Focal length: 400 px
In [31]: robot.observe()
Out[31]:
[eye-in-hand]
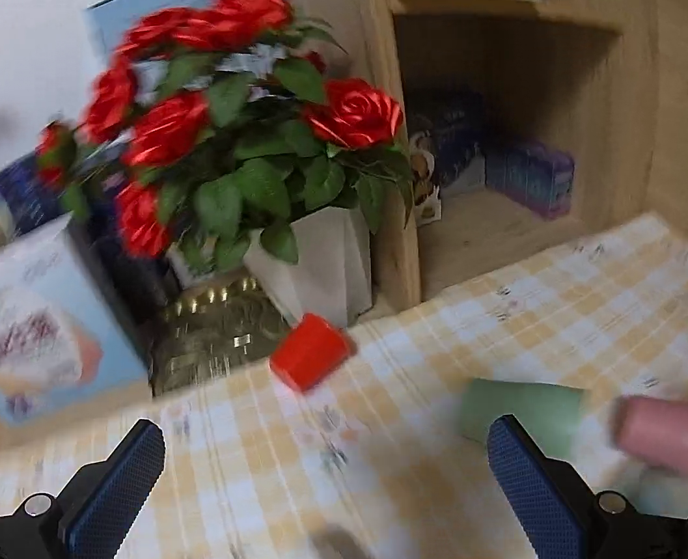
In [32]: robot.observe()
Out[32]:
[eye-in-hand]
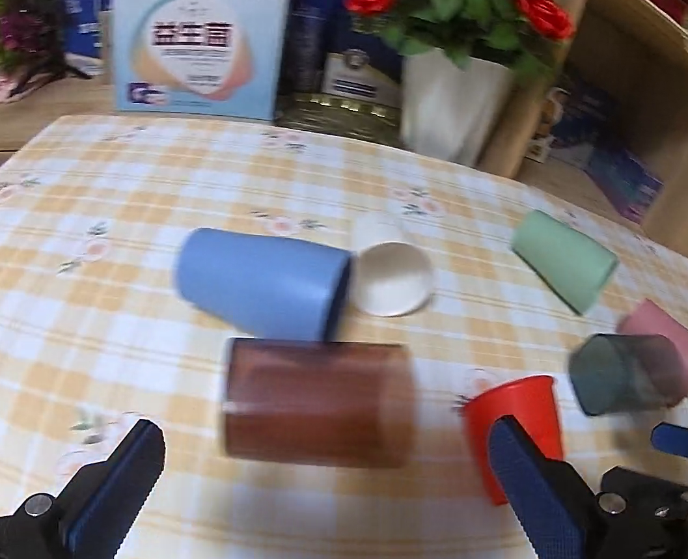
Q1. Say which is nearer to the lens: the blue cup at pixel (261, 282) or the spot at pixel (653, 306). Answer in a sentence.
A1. The blue cup at pixel (261, 282) is closer to the camera.

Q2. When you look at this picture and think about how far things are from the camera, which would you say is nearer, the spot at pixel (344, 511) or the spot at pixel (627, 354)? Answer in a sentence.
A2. I'd say the spot at pixel (344, 511).

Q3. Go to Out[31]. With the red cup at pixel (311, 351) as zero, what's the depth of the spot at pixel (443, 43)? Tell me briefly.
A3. 28.4 centimeters behind.

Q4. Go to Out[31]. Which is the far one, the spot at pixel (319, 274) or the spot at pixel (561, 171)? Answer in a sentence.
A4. I think the spot at pixel (561, 171).

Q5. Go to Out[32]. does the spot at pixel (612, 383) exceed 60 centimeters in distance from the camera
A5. No.

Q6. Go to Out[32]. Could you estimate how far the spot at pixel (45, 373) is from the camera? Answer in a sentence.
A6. It's about 20.2 centimeters away.

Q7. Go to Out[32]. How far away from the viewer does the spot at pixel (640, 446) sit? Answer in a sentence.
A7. It's roughly 25.8 centimeters from the lens.

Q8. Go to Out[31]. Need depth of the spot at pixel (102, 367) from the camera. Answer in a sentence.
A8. The spot at pixel (102, 367) sits about 45.8 centimeters away.

